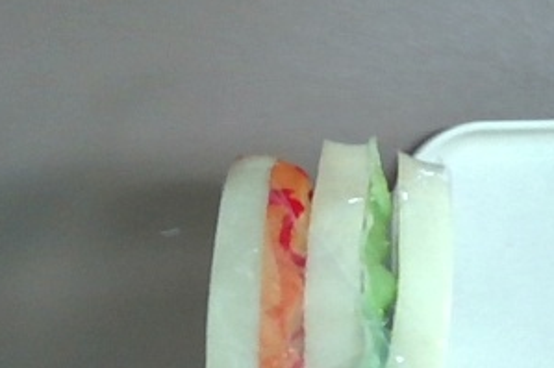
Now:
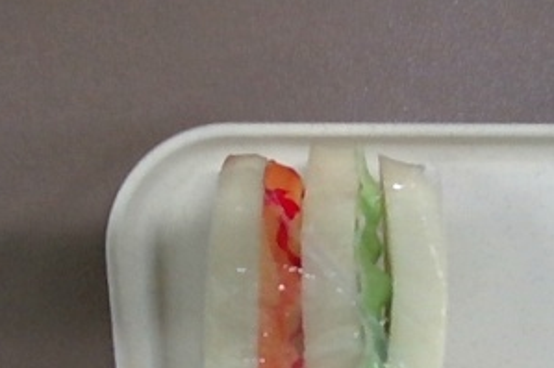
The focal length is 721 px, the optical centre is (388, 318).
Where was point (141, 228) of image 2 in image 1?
hidden
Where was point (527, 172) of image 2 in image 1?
out of view
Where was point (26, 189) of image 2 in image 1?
hidden
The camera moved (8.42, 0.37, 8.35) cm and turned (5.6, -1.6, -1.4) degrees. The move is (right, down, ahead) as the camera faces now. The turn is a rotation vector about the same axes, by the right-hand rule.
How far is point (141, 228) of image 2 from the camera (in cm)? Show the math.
Match in image 1: hidden, so can't triangulate
Estimated depth ≈ 19.9 cm
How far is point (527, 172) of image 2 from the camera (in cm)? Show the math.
Match in image 1: out of view, so can't triangulate
Estimated depth ≈ 20.4 cm
